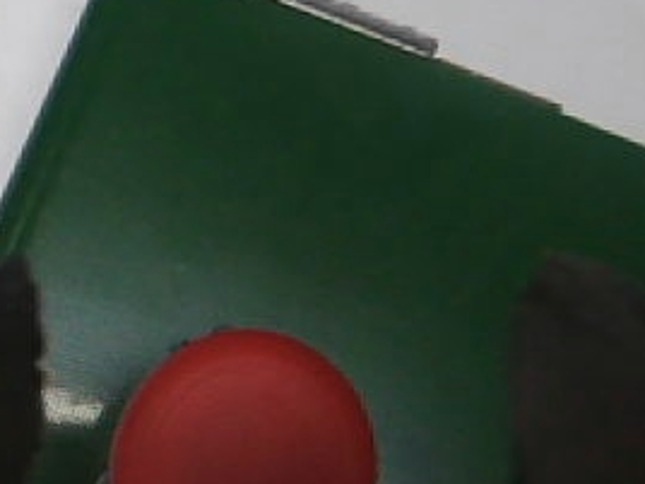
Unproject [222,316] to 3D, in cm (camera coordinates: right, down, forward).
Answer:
(-2.1, 1.5, 24.9)

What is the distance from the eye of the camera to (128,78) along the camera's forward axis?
0.252 m

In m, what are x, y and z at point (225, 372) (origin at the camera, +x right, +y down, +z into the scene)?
(-0.013, 0.017, 0.159)

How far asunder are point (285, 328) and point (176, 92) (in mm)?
55

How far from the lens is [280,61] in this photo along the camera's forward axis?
0.848ft

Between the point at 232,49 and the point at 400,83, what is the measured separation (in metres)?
0.039

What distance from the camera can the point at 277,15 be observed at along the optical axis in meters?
0.259

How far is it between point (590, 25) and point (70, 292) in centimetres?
18.5

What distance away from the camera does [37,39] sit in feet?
1.038

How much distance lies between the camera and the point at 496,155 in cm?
26.6

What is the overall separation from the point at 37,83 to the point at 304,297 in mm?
110

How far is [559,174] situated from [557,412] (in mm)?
163

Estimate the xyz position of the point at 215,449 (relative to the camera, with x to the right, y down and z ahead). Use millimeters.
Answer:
(-14, 26, 156)

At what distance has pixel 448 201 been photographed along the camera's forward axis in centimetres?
26.2

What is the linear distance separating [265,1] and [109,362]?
0.085 meters

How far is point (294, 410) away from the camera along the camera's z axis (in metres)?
0.159

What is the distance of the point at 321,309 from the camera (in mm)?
253

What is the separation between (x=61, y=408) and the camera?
0.240 metres
